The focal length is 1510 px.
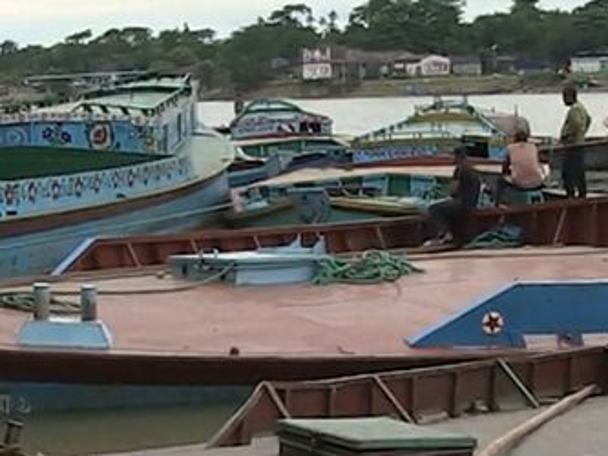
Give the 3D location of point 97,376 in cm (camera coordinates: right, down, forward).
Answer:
(-150, 108, 1095)

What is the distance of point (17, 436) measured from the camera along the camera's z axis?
7334 mm

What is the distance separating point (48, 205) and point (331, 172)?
29.4ft

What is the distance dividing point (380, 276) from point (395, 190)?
8.65 meters

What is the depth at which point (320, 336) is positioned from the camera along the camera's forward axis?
11.4 metres

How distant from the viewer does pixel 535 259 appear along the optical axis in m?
14.6

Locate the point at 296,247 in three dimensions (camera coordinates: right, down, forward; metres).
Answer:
(-0.07, 0.19, 14.82)

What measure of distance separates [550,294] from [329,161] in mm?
17172

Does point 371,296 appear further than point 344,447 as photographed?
Yes

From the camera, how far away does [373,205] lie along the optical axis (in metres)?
20.2

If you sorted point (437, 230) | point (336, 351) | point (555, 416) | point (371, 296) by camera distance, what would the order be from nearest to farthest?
point (555, 416)
point (336, 351)
point (371, 296)
point (437, 230)

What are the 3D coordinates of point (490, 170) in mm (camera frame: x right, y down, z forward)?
(2679, -825, 21694)

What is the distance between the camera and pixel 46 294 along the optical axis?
11.4 metres

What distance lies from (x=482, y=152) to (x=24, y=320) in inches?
567

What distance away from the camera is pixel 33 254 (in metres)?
16.8

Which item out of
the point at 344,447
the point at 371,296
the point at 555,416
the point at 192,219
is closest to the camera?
the point at 344,447

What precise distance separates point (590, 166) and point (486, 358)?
2258cm

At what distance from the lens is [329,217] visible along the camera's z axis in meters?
20.7

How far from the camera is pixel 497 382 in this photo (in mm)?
9480

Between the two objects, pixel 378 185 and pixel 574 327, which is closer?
pixel 574 327

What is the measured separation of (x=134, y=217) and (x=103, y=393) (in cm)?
841

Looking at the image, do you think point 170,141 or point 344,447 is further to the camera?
point 170,141

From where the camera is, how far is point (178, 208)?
20.7m
